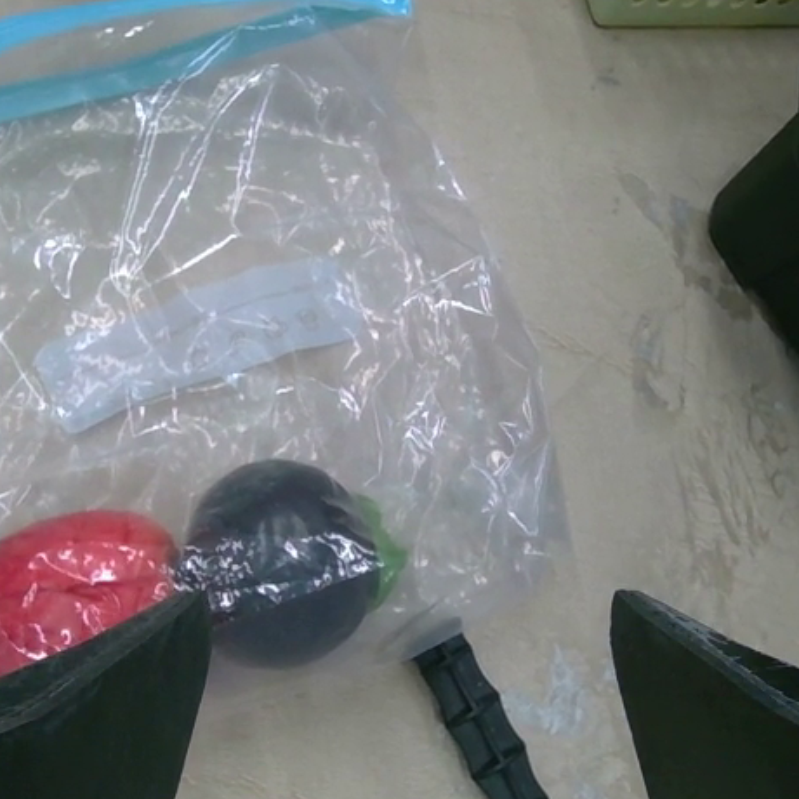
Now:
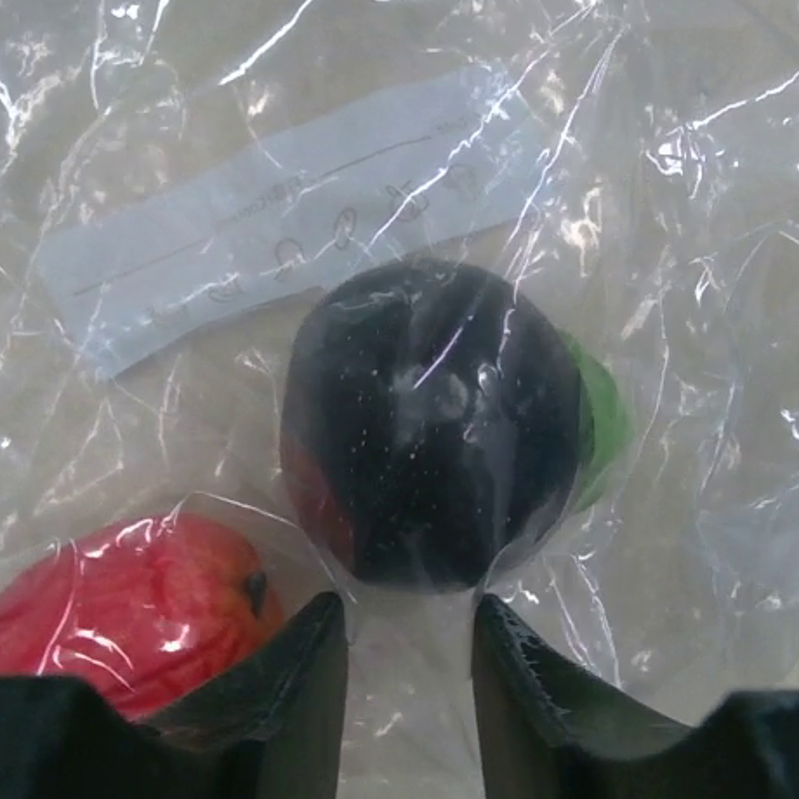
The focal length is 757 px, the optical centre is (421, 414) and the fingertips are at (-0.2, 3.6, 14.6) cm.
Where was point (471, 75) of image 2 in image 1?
[313, 262]
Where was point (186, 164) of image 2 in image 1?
[137, 304]
